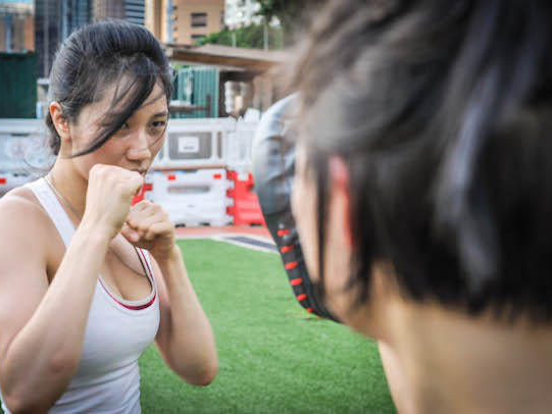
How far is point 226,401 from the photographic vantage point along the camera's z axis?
361 cm

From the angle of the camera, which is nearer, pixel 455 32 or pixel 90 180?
pixel 455 32

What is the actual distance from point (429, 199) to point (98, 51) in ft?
4.62

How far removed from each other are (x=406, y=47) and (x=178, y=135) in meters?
11.7

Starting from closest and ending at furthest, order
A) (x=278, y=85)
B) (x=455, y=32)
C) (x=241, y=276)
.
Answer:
(x=455, y=32), (x=278, y=85), (x=241, y=276)

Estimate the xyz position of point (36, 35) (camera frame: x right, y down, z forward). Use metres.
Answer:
(-25.00, -17.92, 57.52)

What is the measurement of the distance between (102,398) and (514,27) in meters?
1.55

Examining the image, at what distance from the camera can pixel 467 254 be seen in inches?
22.0

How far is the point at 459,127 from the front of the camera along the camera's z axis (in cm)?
55

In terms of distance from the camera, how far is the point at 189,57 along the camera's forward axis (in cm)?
1926

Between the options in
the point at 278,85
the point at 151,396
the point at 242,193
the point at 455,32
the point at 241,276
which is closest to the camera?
the point at 455,32

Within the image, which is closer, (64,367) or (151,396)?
(64,367)

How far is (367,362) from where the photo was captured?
425 centimetres

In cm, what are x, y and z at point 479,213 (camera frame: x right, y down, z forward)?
(20, 1, 56)

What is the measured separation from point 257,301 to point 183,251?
283 centimetres

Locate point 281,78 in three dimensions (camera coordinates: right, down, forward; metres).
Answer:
(0.01, -0.17, 0.75)

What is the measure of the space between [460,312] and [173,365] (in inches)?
56.8

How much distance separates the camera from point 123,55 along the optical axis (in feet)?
5.70

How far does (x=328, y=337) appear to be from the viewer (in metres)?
4.77

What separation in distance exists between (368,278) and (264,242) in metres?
8.59

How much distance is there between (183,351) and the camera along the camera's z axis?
1832 millimetres

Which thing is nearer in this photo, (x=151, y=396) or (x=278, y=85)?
(x=278, y=85)

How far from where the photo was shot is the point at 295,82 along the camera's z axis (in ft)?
2.24
